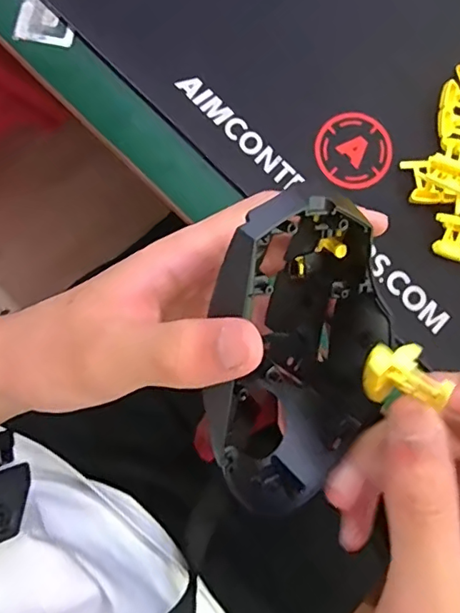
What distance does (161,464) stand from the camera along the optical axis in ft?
1.463

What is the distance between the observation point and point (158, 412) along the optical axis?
45.3 centimetres

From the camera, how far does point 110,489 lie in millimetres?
431

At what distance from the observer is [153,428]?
451mm

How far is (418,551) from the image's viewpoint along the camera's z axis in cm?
16.7

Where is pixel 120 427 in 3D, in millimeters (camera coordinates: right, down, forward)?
(-82, 84, 448)

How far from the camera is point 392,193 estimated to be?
305 mm

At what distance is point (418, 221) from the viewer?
30.5cm

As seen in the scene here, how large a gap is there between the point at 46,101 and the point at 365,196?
764 mm

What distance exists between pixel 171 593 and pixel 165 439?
0.100m

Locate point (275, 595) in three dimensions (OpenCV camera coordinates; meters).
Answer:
(0.043, 0.228, 0.503)

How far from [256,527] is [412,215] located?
0.331 m

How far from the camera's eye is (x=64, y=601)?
1.054ft

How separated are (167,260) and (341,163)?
158 mm

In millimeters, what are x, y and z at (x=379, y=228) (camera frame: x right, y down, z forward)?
(63, -35, 209)

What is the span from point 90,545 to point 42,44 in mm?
323

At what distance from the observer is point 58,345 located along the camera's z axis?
0.199m

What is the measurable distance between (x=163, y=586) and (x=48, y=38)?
0.362 m
